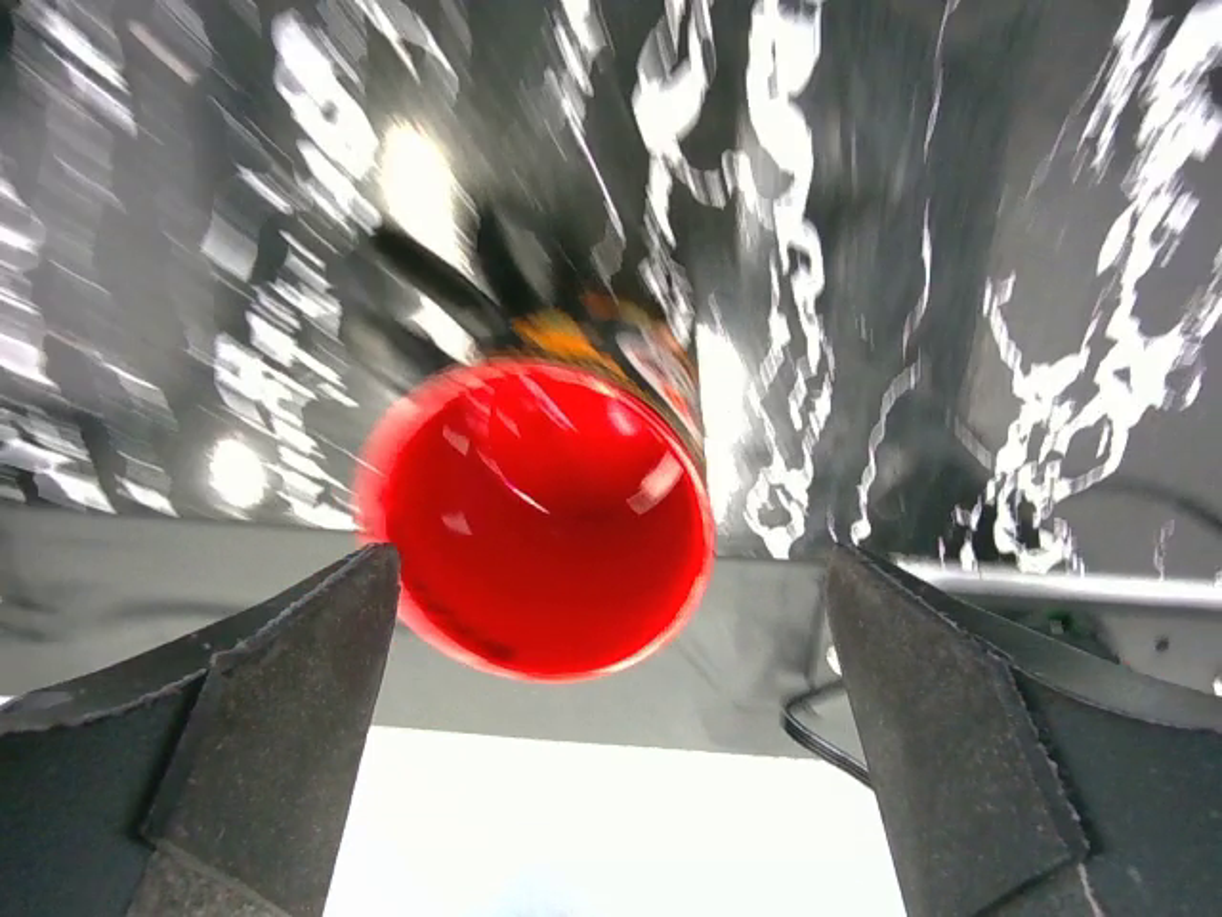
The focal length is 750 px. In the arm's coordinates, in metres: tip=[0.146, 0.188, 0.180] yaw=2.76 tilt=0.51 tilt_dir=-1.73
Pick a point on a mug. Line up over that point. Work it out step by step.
Mug: pixel (535, 516)
Going straight down, the gripper lands at: (665, 358)
Error right in the picture ≈ -0.049 m
Error up in the picture ≈ -0.057 m
Picture right, in the arm's axes = (cos(yaw), sin(yaw)) = (cos(2.76), sin(2.76)) = (-0.928, 0.372)
Picture up, in the arm's axes = (-sin(yaw), cos(yaw)) = (-0.372, -0.928)
Move = error right × picture right + error up × picture up = -0.049 × (-0.928, 0.372) + (-0.057) × (-0.372, -0.928) = (0.067, 0.035) m
Target = tip + move = (0.146, 0.188) + (0.067, 0.035) = (0.213, 0.223) m
Distance to move = √(0.067² + 0.035²) = 0.076 m
Already lined up (within 0.02 m)? 0.076 ≥ 0.02, so no
